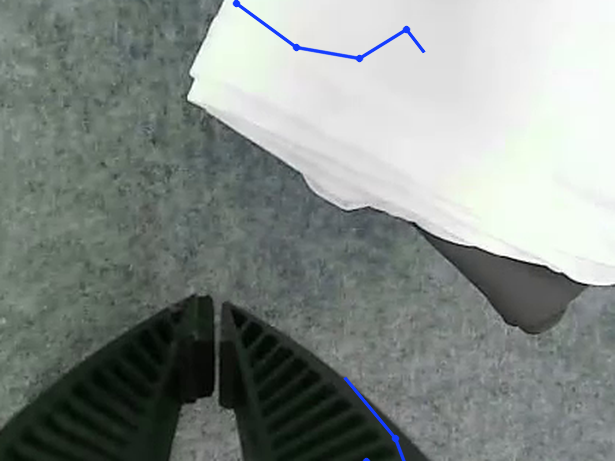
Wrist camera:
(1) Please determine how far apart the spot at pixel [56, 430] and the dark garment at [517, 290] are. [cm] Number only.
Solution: 16.5
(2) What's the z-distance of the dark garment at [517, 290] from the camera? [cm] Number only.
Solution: 22.0
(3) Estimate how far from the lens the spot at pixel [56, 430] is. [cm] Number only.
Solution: 9.0
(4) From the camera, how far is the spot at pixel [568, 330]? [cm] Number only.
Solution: 29.7
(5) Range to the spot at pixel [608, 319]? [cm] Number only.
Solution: 30.0
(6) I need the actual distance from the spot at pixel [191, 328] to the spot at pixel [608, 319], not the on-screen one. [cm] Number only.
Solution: 23.5
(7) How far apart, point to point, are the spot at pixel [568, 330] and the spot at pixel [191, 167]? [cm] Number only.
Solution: 17.8
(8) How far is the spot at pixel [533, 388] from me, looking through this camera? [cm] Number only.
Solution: 29.9
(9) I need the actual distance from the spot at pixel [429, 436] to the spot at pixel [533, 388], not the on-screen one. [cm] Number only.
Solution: 5.1
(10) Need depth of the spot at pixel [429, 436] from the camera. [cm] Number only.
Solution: 29.2
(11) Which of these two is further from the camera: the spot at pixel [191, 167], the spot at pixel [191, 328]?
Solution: spot at pixel [191, 167]
